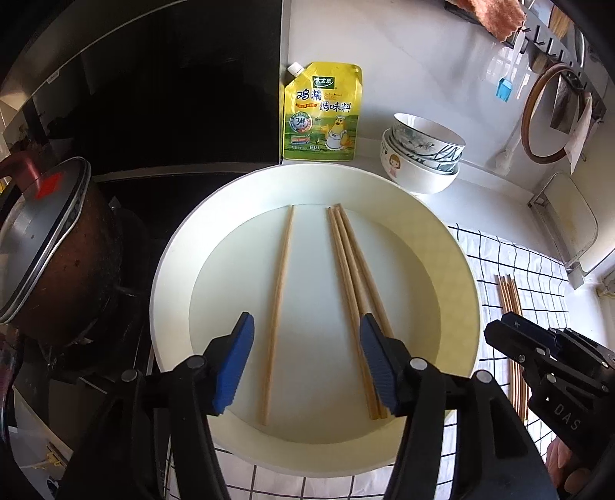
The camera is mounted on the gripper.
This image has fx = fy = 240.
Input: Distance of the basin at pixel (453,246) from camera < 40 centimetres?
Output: yes
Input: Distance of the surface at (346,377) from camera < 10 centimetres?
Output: no
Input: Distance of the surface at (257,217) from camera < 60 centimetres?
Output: yes
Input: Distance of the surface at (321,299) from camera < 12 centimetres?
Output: no
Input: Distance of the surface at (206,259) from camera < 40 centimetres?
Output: yes
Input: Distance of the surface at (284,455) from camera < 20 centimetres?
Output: yes
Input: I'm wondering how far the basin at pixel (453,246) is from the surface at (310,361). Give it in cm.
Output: 18.0 centimetres
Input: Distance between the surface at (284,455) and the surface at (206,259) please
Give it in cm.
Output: 20.0 centimetres
